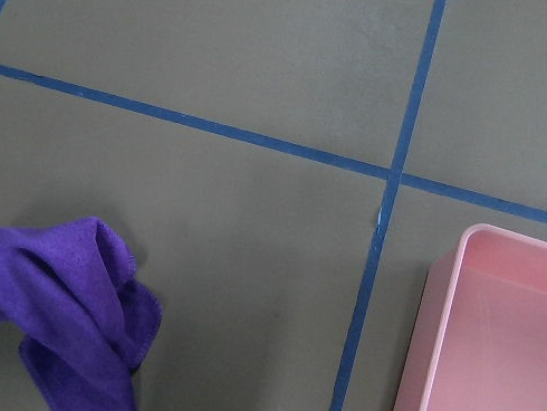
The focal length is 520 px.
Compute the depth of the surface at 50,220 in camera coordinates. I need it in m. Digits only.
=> 0.442
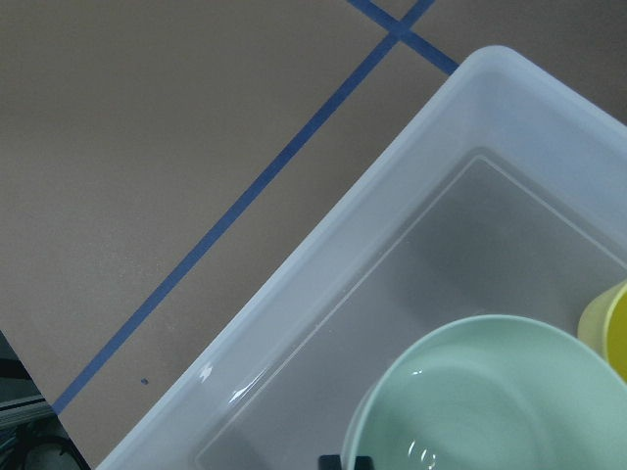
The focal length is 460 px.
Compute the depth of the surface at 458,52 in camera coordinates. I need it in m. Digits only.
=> 0.314
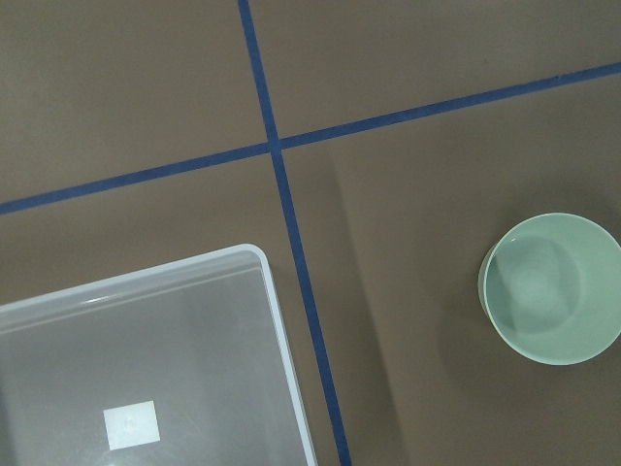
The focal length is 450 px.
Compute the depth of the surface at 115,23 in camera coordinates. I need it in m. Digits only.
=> 0.419
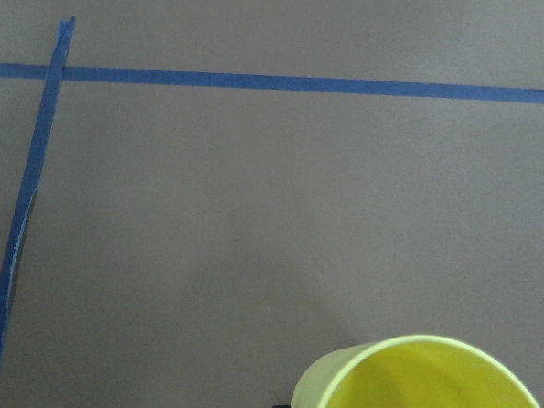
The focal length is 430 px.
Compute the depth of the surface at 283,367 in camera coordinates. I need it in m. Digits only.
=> 0.219
